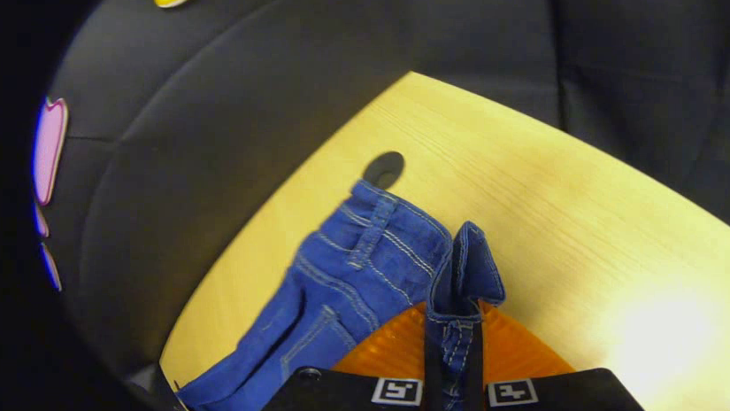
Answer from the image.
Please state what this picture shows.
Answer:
The picture shows a gripper with orange fingers holding part of a blue denim garment over a light wooden surface.
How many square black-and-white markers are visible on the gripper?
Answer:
There are two square black-and-white markers.
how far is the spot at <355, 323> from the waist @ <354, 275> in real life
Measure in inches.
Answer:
1.7 inches
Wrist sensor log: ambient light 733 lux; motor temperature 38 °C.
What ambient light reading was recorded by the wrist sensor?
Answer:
733 lux.
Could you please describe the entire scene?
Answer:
A blue denim garment with pale stitching lies on a light wooden surface, and part of it is raised at a gripper with orange fingers and black-and-white markers. A dark, rounded object lies beside the garment, and a bright glare appears on the right side of the surface. Black material surrounds the surface, with some pink and yellow shapes visible towards the left.
